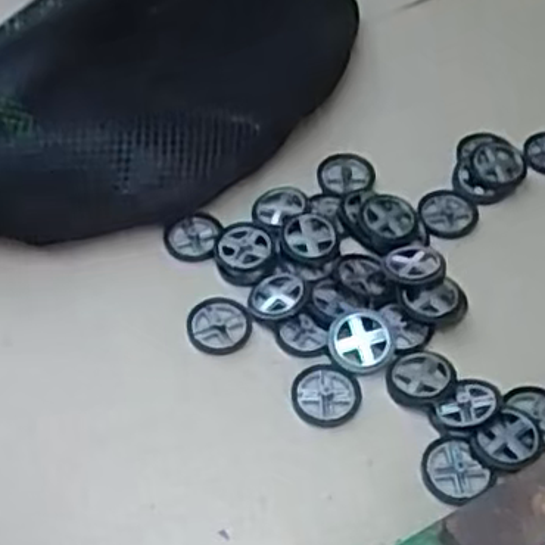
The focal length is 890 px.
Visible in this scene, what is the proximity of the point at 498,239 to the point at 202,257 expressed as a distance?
5.42 inches

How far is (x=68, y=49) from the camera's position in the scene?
1.319 feet

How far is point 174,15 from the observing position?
42.1 cm

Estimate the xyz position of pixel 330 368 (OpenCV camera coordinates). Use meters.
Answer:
(0.024, 0.040, 0.368)

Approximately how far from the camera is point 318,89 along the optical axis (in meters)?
0.459

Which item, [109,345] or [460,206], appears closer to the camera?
[109,345]

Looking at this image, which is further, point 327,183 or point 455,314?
point 327,183

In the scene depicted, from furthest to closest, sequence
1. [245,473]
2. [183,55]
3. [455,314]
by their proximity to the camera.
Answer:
[183,55]
[455,314]
[245,473]

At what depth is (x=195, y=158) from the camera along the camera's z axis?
41.6cm

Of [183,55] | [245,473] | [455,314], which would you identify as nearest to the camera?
[245,473]

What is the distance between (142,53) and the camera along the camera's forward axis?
416 millimetres

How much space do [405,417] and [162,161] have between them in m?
0.159

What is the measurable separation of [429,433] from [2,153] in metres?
0.216

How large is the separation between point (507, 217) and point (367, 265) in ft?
0.254

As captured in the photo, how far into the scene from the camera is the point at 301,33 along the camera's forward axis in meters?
0.455

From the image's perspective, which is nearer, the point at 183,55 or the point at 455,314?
the point at 455,314

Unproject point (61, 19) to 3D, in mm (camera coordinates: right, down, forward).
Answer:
(-94, -112, 398)

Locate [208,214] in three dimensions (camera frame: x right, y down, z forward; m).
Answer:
(-0.030, -0.027, 0.418)

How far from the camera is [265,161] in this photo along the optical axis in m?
0.439

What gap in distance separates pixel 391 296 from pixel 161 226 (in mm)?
112

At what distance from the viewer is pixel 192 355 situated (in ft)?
1.223

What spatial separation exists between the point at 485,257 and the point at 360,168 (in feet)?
0.246

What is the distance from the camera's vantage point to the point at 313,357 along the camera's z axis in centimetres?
37.3
